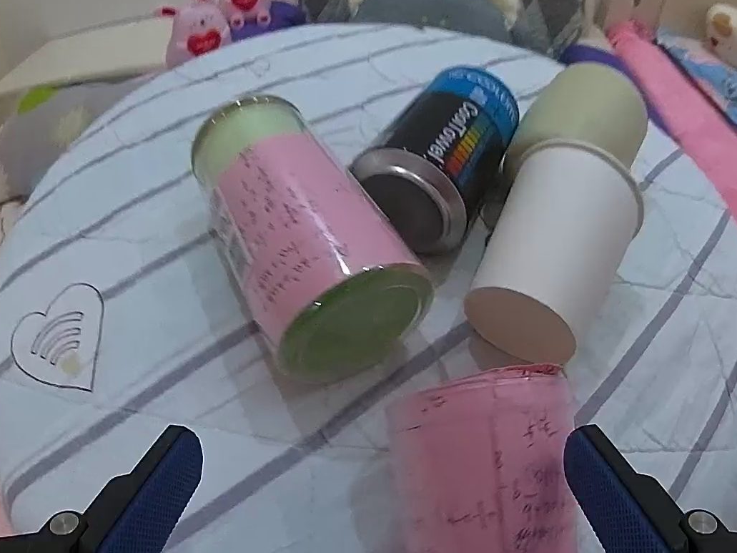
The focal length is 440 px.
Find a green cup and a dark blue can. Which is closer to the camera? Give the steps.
Green cup: at (587, 114), depth ≈ 21.3 cm
Dark blue can: at (447, 157), depth ≈ 18.9 cm
Depths: 18.9 < 21.3
Closer: dark blue can
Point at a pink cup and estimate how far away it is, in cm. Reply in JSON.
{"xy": [487, 487], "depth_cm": 10.8}
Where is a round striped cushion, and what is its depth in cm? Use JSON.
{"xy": [161, 405], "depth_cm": 17.1}
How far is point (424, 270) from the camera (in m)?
0.160
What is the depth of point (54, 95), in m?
0.835
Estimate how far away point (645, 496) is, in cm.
7.2
